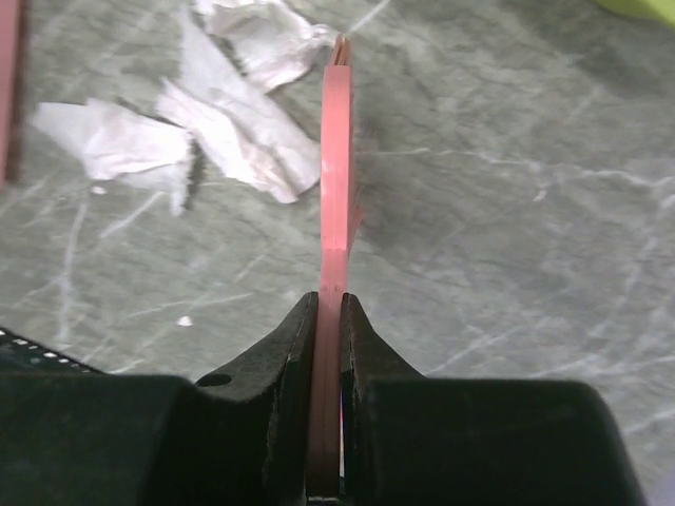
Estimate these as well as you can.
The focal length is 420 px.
pixel (389, 329) z distance from camera ... 308 mm
pixel (238, 51) z distance from camera ... 243 mm
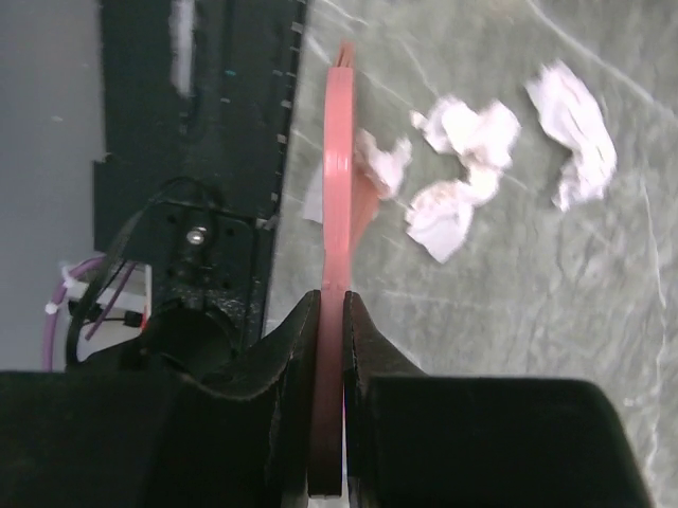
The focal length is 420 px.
pixel (180, 158) z distance from camera ... 263 mm
pixel (585, 34) z distance from camera ... 220 mm
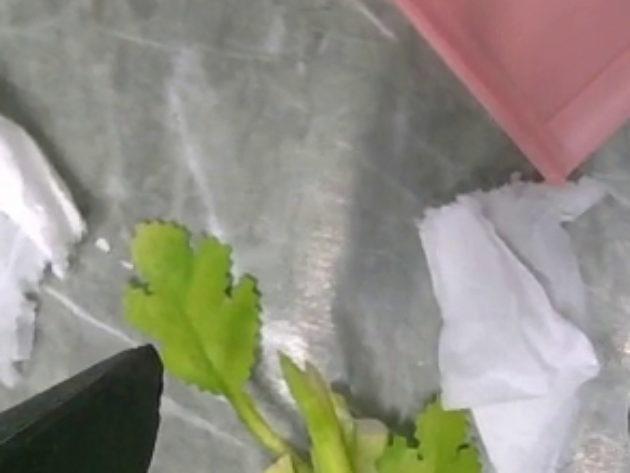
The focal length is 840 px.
pixel (175, 134) z distance from camera ... 269 mm
pixel (446, 31) z distance from camera ... 236 mm
